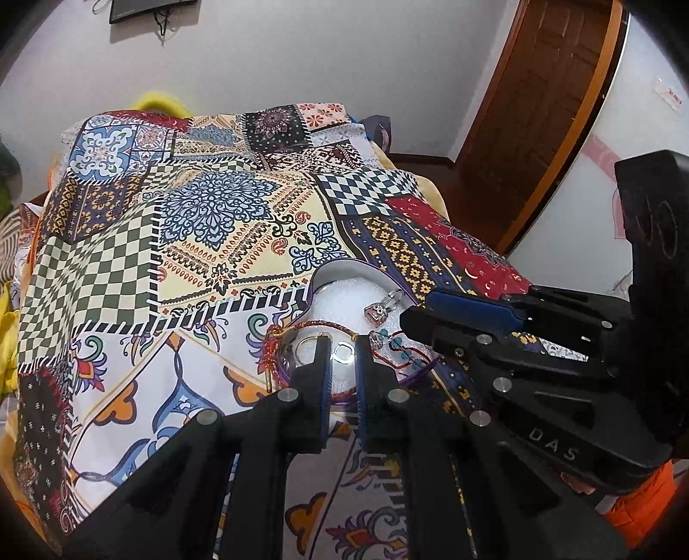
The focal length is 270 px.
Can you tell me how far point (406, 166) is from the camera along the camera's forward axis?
1.792m

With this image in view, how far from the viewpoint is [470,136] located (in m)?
1.677

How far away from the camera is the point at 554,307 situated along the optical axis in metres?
0.107

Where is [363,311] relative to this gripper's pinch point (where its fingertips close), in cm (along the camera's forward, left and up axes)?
(4.6, -1.2, 1.2)

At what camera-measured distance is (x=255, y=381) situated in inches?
6.11

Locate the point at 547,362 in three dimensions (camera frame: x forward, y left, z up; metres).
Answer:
(0.072, -0.073, -0.031)

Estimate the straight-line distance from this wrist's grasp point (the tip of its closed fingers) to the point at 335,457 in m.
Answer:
0.073

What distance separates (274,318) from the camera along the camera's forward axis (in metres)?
0.187

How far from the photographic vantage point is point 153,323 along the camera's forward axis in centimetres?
15.2

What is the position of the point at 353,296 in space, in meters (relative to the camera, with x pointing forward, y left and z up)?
(0.185, -0.006, -0.013)

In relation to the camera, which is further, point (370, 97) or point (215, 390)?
point (370, 97)

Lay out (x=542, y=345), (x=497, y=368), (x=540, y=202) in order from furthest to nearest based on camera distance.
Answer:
(x=540, y=202), (x=542, y=345), (x=497, y=368)

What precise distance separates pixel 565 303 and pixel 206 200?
11.61 inches

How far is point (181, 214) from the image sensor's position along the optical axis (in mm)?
210

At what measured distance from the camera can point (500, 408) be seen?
0.219ft

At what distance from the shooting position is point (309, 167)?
49.2 cm

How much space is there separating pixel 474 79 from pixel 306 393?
7.161 feet

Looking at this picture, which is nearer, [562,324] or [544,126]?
[562,324]

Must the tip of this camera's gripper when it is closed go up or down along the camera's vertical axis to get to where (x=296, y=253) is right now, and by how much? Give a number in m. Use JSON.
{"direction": "up", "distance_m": 0.055}

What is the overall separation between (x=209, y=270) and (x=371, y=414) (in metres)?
0.169

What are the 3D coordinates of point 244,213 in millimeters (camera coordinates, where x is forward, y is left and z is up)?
(223, 92, 59)

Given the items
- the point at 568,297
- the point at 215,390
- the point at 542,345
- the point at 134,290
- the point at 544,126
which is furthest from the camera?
the point at 544,126

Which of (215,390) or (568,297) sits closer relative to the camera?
(568,297)

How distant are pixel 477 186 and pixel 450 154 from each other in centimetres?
39.7

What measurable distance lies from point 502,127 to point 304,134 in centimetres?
162.7

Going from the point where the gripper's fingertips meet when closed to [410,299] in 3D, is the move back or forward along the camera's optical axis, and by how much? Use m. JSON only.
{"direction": "forward", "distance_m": 0.043}

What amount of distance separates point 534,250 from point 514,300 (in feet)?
3.727
